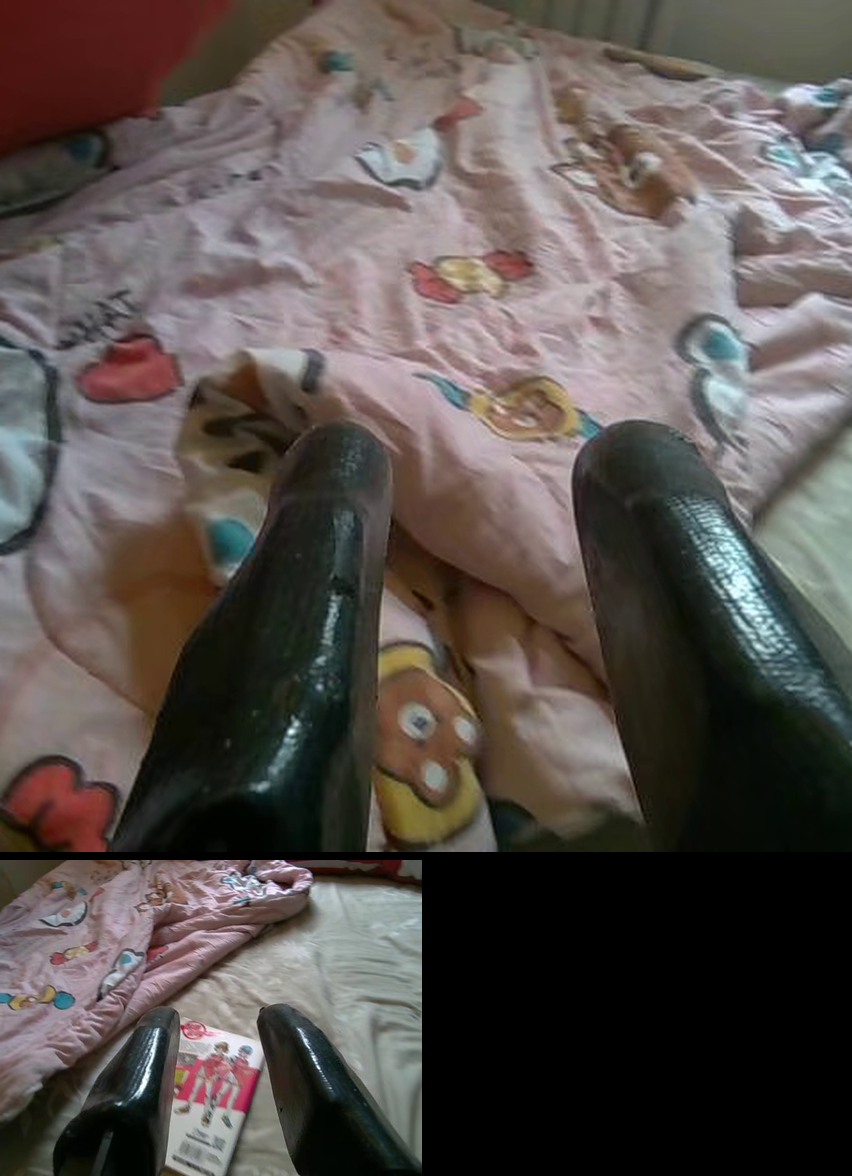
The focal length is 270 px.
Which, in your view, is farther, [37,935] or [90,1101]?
[37,935]

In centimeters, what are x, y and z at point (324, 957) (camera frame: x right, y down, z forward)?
(24.6, -13.2, 56.9)

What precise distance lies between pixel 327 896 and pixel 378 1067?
629mm

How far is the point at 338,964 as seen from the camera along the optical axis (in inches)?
21.47

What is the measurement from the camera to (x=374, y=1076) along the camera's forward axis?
0.35 meters

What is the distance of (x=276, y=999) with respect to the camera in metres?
0.48

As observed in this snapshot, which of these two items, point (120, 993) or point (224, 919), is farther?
point (224, 919)

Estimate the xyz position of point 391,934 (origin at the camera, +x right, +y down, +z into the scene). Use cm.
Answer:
(42.7, -19.7, 61.4)

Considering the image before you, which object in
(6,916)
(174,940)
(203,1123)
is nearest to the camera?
(203,1123)

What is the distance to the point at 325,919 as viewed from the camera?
0.69 m

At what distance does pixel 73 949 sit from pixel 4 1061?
15.93 inches

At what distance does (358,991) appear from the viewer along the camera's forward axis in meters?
0.48

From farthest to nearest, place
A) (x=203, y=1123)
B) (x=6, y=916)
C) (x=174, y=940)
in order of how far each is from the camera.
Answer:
(x=6, y=916), (x=174, y=940), (x=203, y=1123)

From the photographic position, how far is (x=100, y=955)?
1.824 feet

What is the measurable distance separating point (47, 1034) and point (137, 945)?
0.758 feet

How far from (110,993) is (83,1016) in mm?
58

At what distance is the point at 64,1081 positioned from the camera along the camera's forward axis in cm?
37.5

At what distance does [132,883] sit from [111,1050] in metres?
0.71

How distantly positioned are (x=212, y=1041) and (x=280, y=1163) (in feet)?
0.61

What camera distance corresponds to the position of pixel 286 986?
1.652ft

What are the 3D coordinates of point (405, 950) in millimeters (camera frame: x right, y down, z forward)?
(421, -146, 563)

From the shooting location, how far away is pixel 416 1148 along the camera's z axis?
28.1cm
